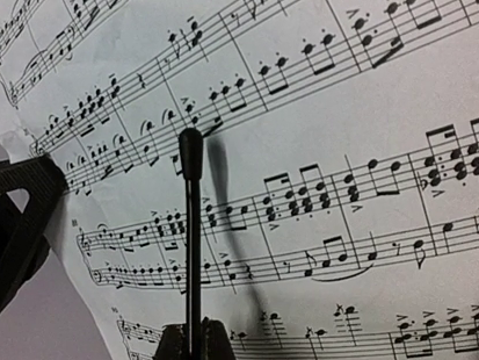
Gripper needs to face the sheet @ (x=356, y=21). What's the shift across and up/down? Answer in millimetres.
Answer: right by 29 millimetres, up by 78 millimetres
